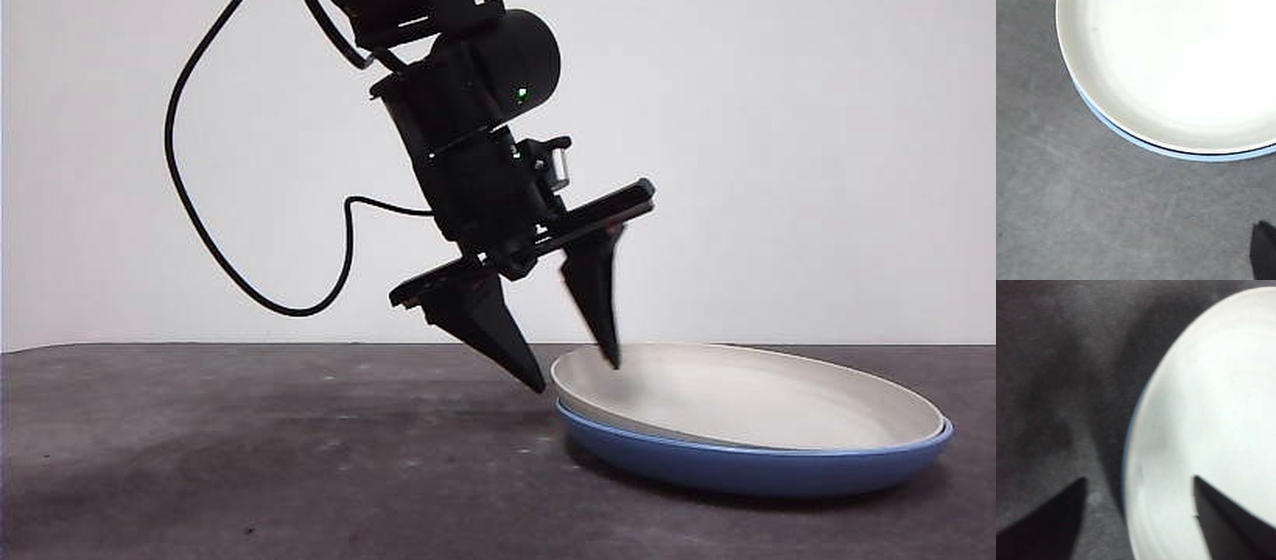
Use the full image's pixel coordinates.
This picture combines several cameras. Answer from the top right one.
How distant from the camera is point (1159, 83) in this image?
0.373m

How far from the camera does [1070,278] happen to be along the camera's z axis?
0.355 m

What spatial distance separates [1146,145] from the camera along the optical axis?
1.157ft

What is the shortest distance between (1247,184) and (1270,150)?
1.07 inches

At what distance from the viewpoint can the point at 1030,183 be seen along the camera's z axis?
0.379m

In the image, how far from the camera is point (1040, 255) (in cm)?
36.3

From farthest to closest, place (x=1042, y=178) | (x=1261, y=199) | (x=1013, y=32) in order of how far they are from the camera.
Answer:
(x=1013, y=32)
(x=1042, y=178)
(x=1261, y=199)

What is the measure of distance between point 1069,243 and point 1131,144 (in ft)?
0.242

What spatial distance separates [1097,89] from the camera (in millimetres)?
370

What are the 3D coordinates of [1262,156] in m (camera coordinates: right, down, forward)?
(0.074, 0.009, 0.347)

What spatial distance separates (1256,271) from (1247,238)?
0.219 m

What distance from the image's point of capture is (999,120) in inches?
15.68

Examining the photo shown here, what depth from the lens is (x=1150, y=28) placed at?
385 mm

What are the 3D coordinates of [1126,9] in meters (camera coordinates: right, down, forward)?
(-0.006, -0.089, 0.390)

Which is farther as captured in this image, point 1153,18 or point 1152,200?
point 1153,18

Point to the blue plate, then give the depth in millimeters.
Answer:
(1121,133), 357 millimeters

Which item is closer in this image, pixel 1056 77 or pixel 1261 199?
pixel 1261 199

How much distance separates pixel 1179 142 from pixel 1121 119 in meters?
0.039
